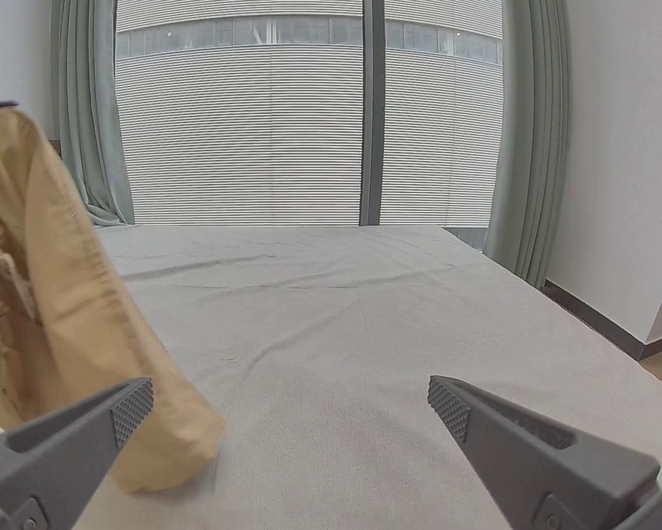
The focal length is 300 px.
Please identify which of the spot at (229, 393) and the spot at (201, 234) is nearest the camera.
Answer: spot at (229, 393)
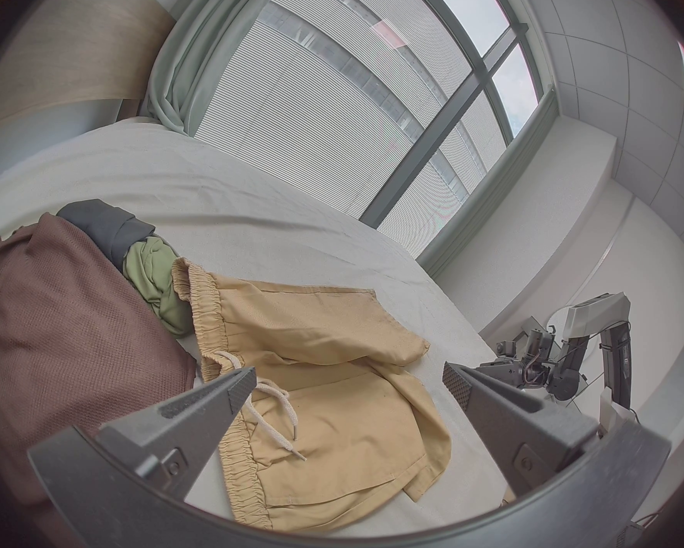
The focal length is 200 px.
Please identify which of the spot at (288, 249) and the spot at (445, 172) is nearest the camera.
Answer: spot at (288, 249)
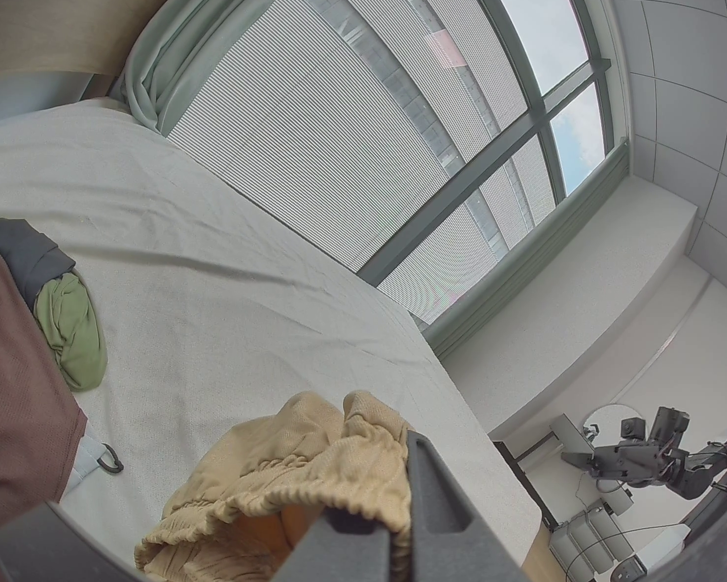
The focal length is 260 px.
Please identify which of the spot at (433, 184) and the spot at (547, 404) is nearest the camera.
Answer: spot at (433, 184)
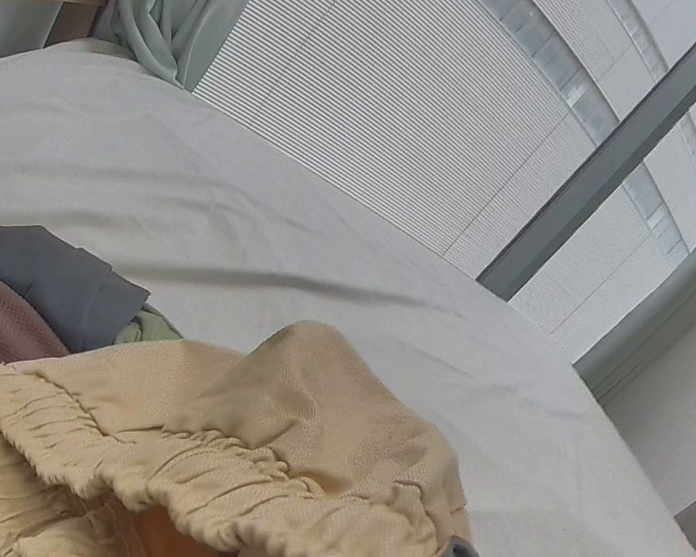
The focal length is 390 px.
Please identify which of the spot at (680, 332) and the spot at (486, 397) is nearest the camera.
Answer: spot at (486, 397)
